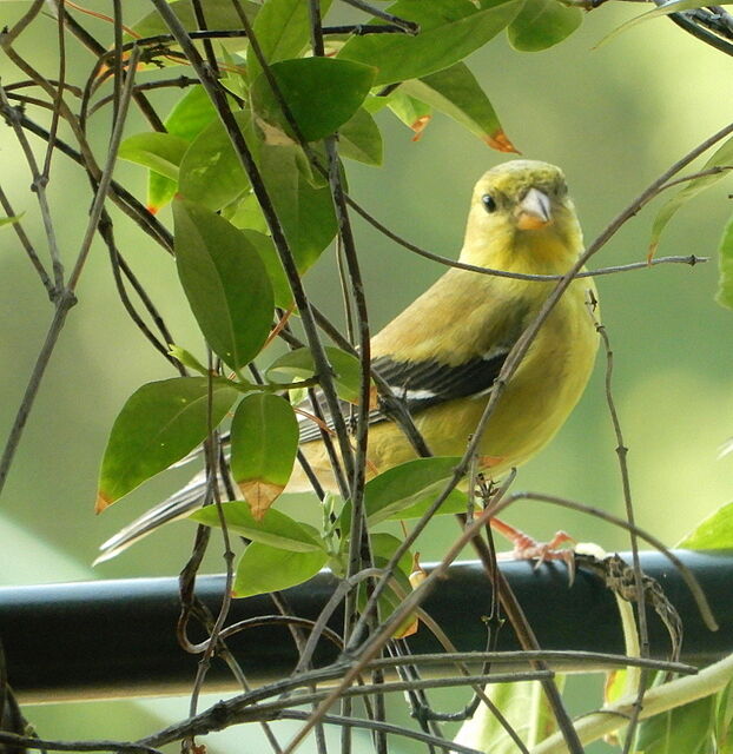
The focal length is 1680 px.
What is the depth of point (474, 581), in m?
0.203
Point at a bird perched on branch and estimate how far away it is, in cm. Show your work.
Position in the image: (470, 341)
Edges: (103, 556), (580, 242)
Size in pixels = √((580 - 103)² + (556 - 242)²) = 571 px
True size ≈ 10.5 cm
Depth = focal length · true size / size in pixels = 1680 · 10.5 / 571 = 30.9 cm
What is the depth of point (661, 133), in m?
0.393
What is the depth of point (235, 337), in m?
0.167
